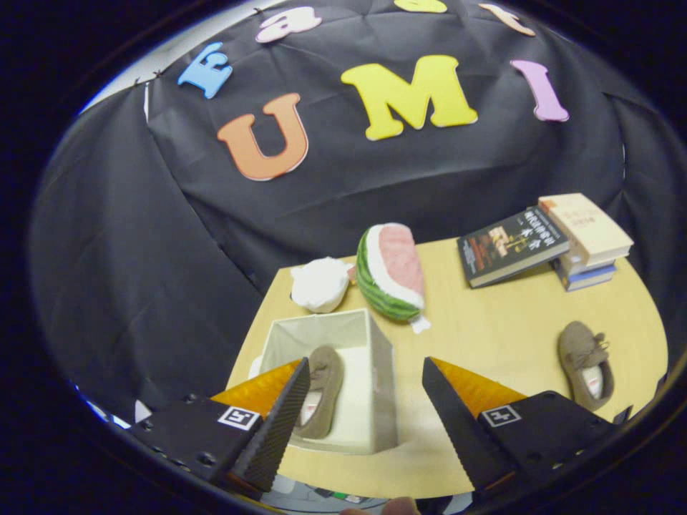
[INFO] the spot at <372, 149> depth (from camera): 63.8 cm
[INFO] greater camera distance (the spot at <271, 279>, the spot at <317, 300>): The spot at <271, 279>
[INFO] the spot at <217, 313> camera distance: 88.5 cm
